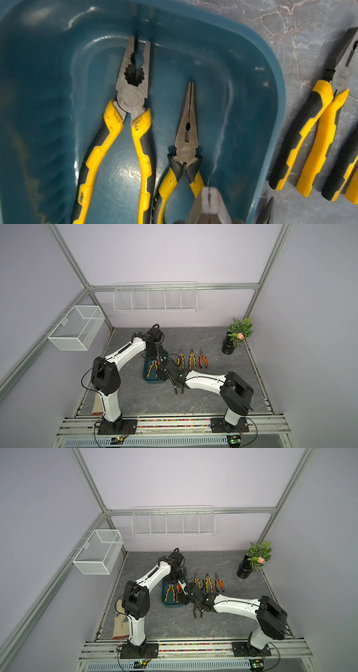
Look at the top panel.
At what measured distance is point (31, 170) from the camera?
0.438 feet

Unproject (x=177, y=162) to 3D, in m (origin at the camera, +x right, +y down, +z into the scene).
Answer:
(-0.001, 0.046, 0.174)

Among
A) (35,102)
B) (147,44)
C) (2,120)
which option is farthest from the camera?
(147,44)

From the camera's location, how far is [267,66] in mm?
109

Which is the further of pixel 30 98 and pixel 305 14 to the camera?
pixel 305 14

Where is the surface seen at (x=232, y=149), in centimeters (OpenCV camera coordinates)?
(5.1, 3.4, 16.8)

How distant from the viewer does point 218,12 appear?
160mm

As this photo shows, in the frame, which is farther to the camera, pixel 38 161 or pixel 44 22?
pixel 38 161

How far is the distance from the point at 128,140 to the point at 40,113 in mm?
66

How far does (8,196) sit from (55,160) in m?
0.04

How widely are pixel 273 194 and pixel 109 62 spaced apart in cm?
22.4

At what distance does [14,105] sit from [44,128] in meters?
0.03

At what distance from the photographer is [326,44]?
17.3 cm

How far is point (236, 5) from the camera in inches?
6.29

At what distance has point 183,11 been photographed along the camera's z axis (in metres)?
0.10

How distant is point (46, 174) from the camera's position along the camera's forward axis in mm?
149

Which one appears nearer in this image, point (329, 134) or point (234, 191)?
point (234, 191)

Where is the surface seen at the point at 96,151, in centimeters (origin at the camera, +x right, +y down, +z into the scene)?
(-6.8, 3.1, 16.4)

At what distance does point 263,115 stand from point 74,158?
0.17 m

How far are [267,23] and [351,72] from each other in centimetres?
9.8

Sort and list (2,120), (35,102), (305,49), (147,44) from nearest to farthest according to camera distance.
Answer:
(2,120) < (35,102) < (147,44) < (305,49)

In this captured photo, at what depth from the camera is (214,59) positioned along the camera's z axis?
0.531ft

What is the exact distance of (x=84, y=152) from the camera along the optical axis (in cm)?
17.5
